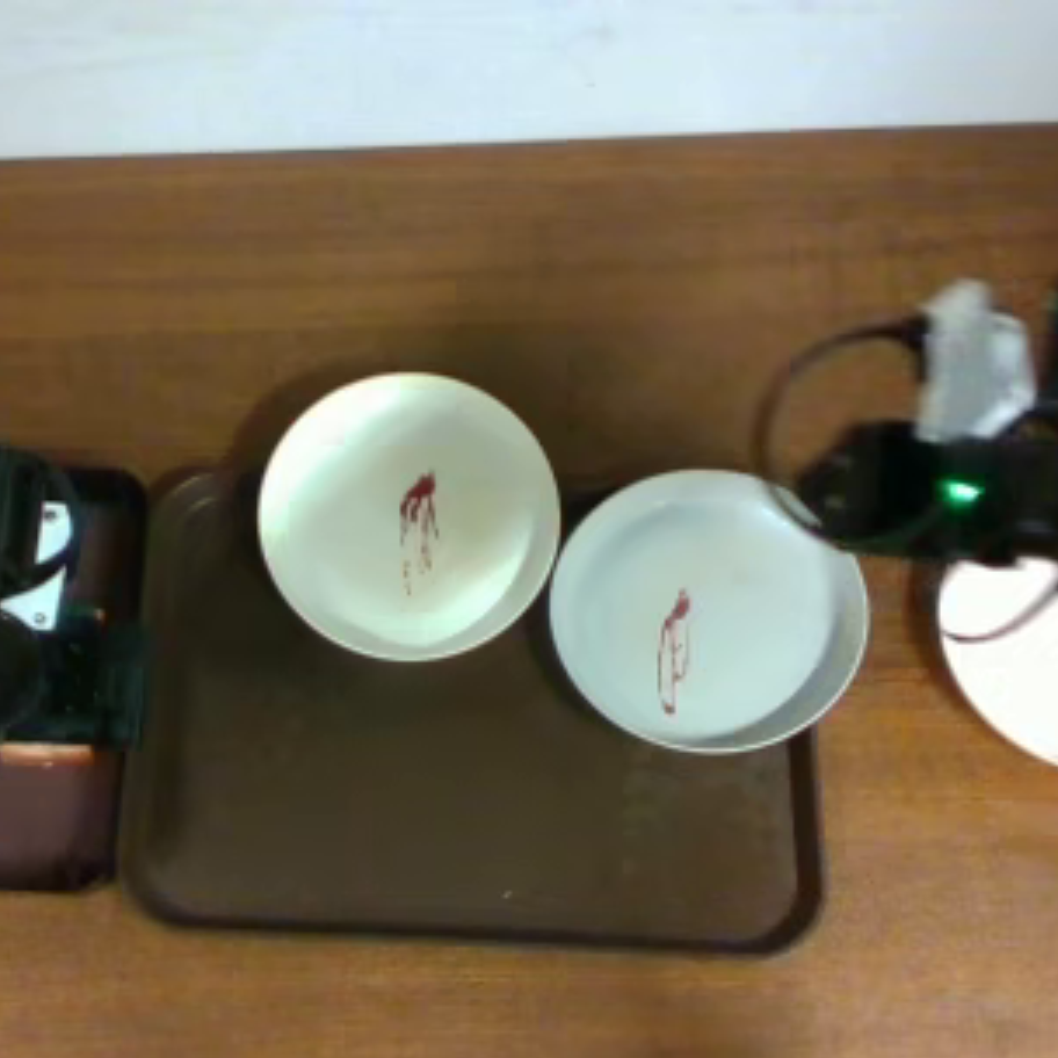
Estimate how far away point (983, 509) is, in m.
0.73
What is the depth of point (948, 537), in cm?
76.6
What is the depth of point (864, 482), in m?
0.79
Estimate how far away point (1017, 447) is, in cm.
72.9
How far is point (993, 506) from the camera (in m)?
0.73
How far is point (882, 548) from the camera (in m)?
0.77
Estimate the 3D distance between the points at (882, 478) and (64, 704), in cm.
41.7
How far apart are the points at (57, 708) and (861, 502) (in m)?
0.41
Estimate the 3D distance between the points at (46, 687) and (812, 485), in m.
0.42
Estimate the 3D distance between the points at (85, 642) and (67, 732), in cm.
4.6
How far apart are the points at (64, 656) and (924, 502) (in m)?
0.43
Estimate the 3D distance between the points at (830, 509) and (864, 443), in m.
0.05
